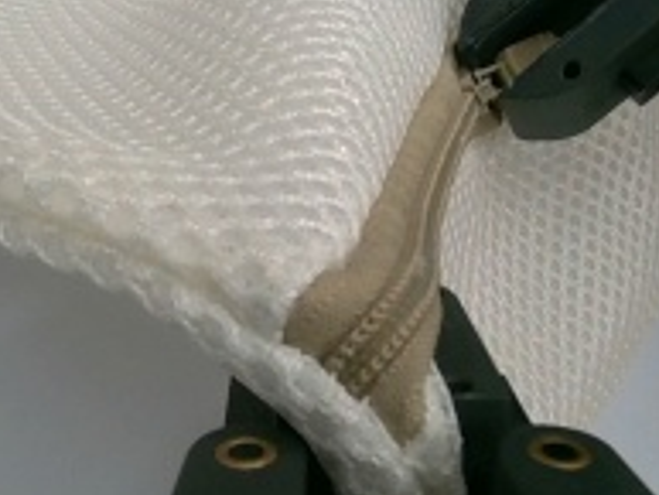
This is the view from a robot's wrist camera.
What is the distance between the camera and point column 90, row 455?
It's roughly 11cm from the lens.
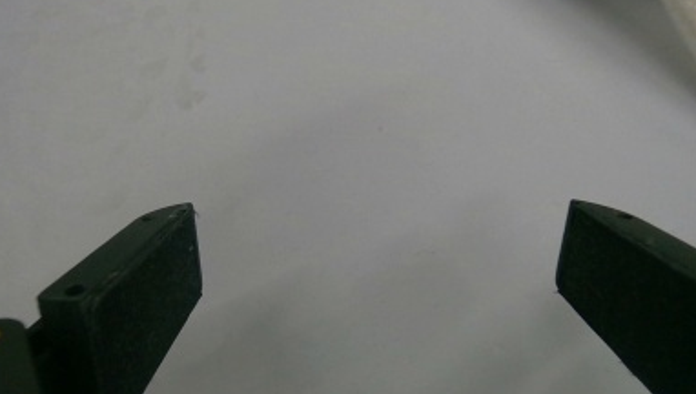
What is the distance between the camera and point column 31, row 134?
It's roughly 16cm from the lens.
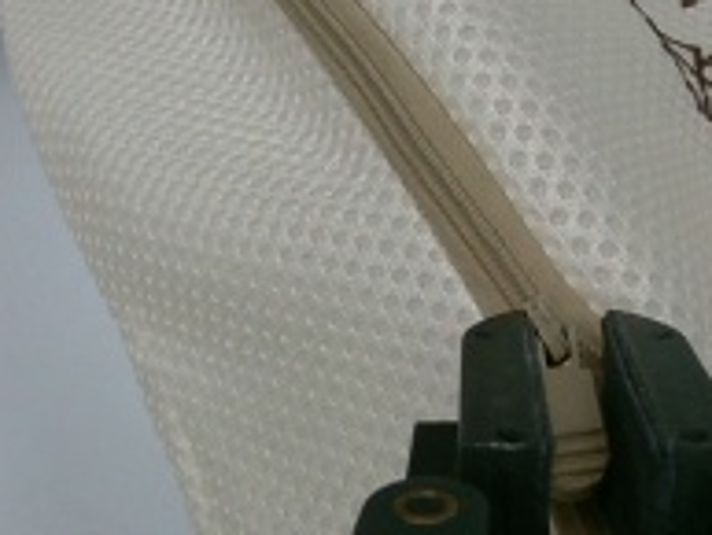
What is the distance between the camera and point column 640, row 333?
It's roughly 9cm from the lens.
